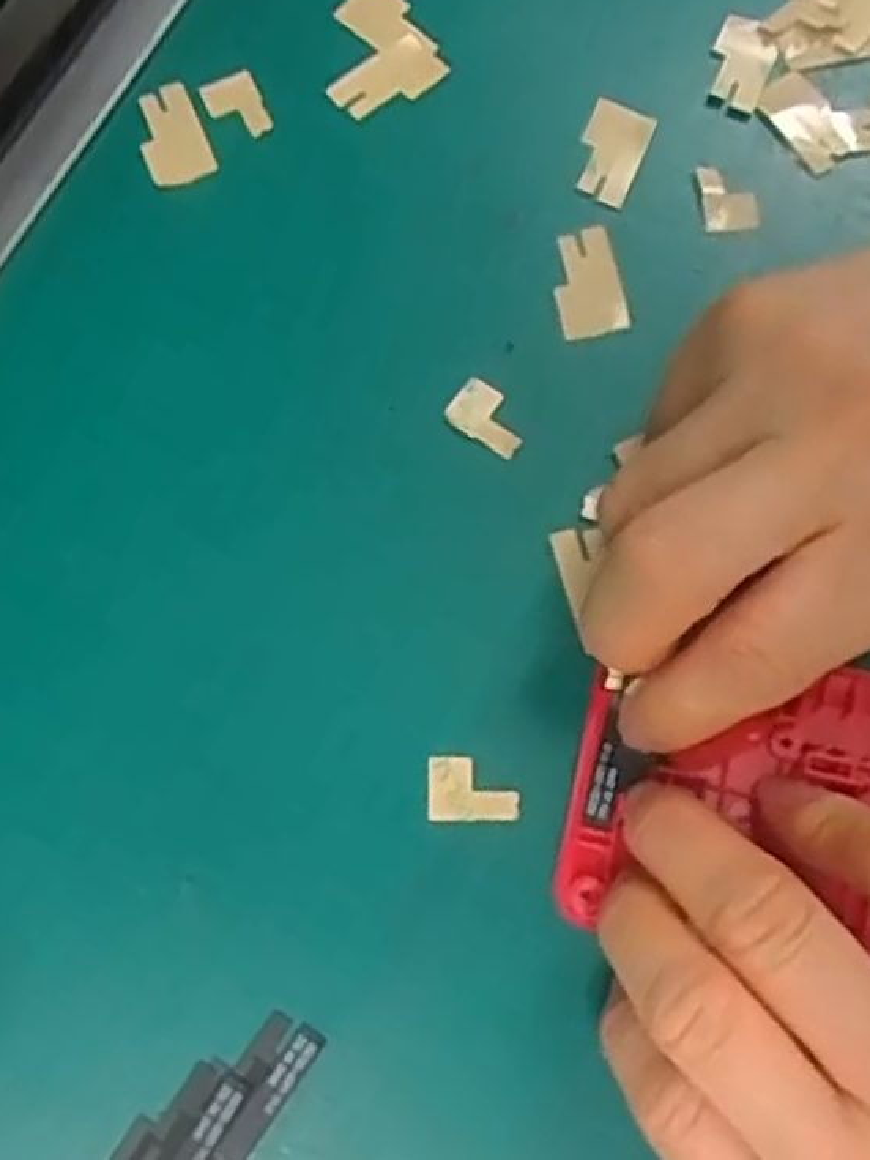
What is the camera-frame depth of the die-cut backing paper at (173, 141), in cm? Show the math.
Edges: (150, 92), (188, 185)
True size across the line of sight: about 2.4 cm
Size in the image = sqrt((188 - 150)^2 + (185 - 92)^2) = 100 px
Focal length: about 1190 px
Depth = focal length * true size / size in the image = 1190 * 2.4 / 100 = 28.6 cm
